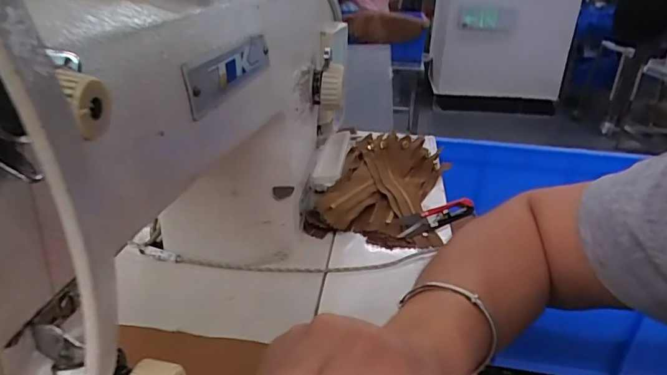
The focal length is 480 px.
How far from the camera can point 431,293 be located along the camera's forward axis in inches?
11.51

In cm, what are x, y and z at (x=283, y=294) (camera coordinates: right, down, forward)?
(-4.0, 8.6, 38.7)

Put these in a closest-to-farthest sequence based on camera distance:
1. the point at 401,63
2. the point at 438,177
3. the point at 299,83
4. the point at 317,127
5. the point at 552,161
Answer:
1. the point at 299,83
2. the point at 317,127
3. the point at 438,177
4. the point at 552,161
5. the point at 401,63

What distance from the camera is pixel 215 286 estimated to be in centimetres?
39.7

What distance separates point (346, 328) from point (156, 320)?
9.83 inches

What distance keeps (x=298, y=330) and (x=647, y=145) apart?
2692 mm

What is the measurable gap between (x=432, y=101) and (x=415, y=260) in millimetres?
2556

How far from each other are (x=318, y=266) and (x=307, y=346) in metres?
0.221

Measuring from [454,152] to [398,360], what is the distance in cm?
66.7

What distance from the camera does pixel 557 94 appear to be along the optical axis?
2599 mm

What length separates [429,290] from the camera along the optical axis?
29.8 cm

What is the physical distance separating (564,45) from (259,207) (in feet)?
8.587

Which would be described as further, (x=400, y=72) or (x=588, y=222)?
(x=400, y=72)

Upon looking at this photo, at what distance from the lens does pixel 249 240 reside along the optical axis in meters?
0.389

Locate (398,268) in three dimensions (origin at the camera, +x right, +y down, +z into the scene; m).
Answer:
(0.056, 0.070, 0.412)

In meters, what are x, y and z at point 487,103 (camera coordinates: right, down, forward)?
(0.851, -0.466, 2.660)

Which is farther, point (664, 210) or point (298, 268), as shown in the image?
point (298, 268)

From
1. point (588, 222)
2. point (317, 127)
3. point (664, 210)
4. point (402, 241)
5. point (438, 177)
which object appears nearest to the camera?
point (664, 210)

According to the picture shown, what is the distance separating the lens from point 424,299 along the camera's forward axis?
0.290m

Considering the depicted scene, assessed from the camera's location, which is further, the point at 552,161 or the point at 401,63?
the point at 401,63

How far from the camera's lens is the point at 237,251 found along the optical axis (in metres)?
0.395

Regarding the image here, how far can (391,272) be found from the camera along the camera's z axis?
0.410 meters

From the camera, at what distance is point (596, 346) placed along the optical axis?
610 mm
